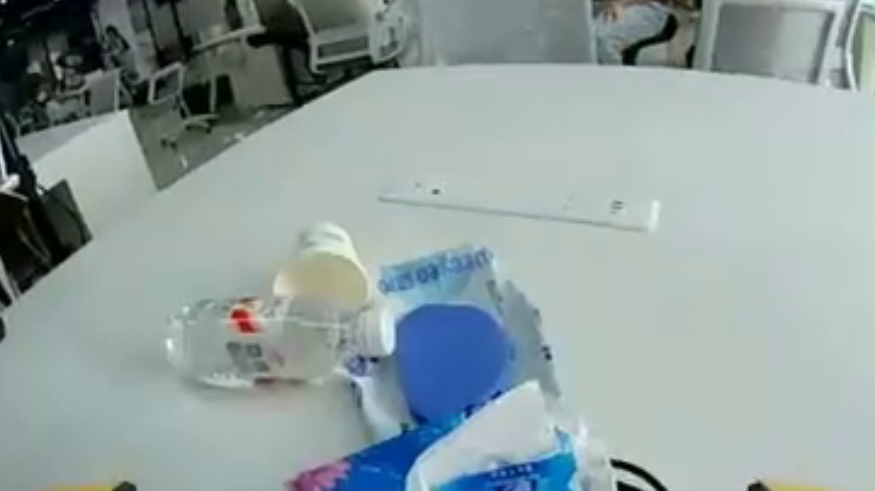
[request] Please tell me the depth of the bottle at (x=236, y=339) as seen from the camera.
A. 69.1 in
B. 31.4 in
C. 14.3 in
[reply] C
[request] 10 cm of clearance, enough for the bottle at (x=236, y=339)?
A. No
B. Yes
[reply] B
